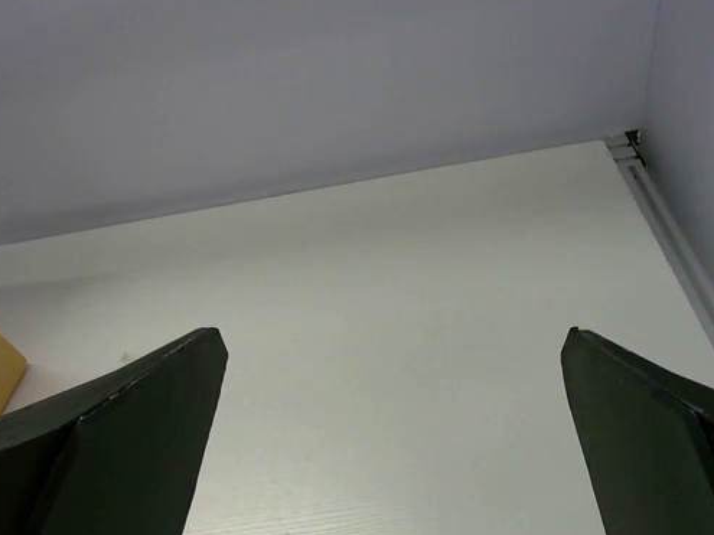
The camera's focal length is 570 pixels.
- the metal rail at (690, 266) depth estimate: 0.579 m
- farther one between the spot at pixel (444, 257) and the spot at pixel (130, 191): the spot at pixel (130, 191)
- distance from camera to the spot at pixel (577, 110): 0.742 m
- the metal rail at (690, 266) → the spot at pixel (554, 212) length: 0.160 m
